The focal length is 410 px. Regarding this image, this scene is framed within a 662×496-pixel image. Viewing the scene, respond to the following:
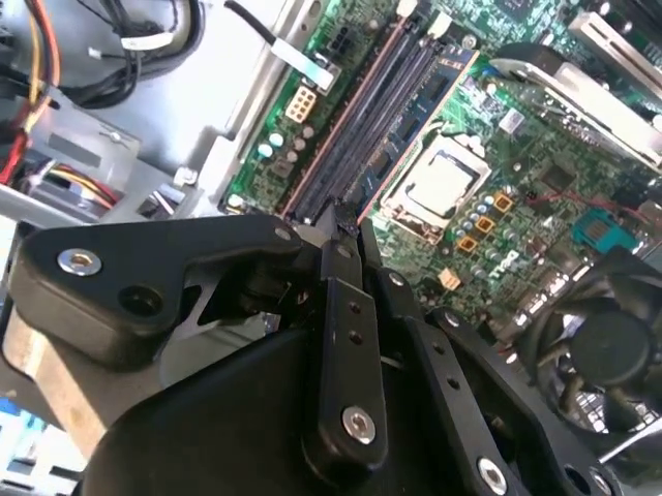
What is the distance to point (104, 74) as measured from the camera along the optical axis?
0.823 ft

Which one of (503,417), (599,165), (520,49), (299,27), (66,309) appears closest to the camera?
(66,309)

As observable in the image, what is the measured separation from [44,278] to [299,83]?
204 millimetres

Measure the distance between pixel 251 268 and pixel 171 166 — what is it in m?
0.21

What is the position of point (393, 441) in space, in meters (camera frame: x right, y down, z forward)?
(0.011, 0.034, 0.071)

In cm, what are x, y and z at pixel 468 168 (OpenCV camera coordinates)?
(9.1, -5.1, 26.8)

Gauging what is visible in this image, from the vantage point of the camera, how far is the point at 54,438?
0.550 feet

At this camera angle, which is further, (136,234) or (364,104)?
(364,104)

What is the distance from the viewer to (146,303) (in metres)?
0.07

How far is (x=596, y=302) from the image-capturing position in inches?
9.46

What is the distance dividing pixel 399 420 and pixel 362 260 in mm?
64

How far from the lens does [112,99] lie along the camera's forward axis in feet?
0.77

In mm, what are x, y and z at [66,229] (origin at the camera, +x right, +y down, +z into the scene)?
(-47, -3, 73)

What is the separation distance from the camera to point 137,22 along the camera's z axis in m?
0.24

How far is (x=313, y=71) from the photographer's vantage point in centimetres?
22.2

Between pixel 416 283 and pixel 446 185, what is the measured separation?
0.08 m

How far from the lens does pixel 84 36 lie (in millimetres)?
241

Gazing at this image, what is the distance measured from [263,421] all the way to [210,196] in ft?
0.78

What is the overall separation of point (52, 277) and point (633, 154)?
238mm

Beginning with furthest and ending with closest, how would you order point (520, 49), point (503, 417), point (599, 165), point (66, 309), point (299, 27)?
point (599, 165) → point (299, 27) → point (520, 49) → point (503, 417) → point (66, 309)

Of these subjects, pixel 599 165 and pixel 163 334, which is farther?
pixel 599 165

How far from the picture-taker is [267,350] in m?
0.08

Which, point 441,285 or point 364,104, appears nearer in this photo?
point 364,104
